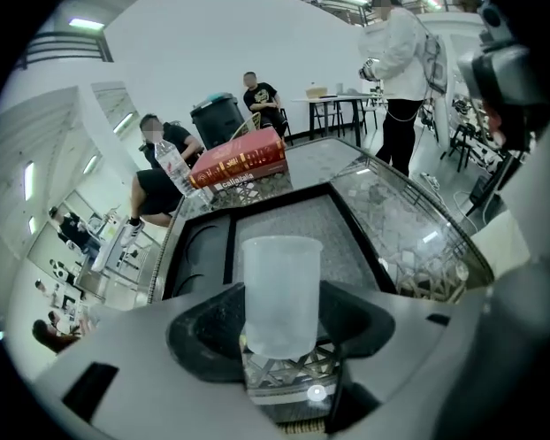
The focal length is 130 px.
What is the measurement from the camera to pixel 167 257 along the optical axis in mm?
258

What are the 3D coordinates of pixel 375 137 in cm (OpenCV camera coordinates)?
(169.1, -139.3, 171.6)

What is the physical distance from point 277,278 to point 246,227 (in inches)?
7.01

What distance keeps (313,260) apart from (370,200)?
0.739 ft

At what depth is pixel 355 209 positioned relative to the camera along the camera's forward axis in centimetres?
22.5

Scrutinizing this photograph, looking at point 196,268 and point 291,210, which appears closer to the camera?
point 196,268

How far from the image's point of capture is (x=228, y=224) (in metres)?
0.234

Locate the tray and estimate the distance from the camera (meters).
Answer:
(200, 255), 0.205 meters

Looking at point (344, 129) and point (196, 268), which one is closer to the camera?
point (196, 268)

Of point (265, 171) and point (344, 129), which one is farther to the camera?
point (344, 129)

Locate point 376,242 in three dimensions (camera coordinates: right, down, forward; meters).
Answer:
(0.158, 0.035, 0.177)

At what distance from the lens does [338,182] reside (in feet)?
0.919

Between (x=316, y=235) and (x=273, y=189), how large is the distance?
6.90 inches

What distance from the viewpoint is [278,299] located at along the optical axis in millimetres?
72

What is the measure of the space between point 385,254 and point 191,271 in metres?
0.302

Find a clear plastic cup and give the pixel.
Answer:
(281,295)

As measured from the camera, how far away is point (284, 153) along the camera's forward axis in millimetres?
318

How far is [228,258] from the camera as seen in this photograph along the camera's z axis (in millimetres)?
197

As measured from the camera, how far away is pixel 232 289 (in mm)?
75
